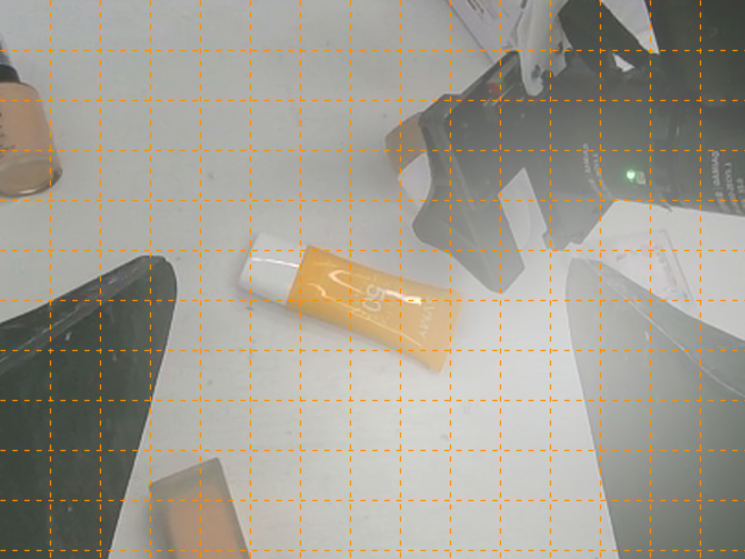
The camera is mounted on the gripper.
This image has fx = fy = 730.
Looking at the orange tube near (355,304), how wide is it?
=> My estimate is 1.4 in.
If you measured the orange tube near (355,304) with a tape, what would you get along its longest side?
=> I'd guess 4.6 in.
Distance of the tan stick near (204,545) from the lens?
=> The depth is 12.0 in.
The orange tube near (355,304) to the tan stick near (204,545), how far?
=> Close to 5.2 in.
